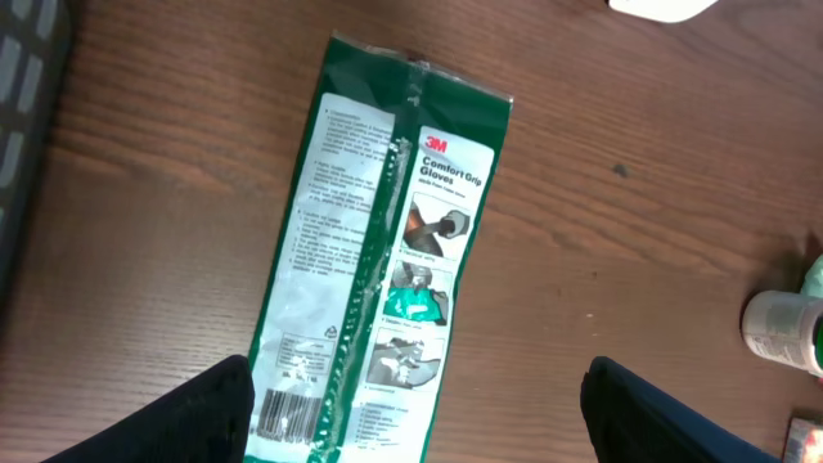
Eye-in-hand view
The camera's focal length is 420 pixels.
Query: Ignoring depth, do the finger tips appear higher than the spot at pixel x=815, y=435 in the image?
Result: yes
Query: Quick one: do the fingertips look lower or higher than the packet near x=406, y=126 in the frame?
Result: lower
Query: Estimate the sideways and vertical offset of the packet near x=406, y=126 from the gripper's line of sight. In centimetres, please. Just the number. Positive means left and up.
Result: [0.5, 1.1]
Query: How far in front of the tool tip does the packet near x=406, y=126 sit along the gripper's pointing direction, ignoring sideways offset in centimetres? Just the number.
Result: 21.8
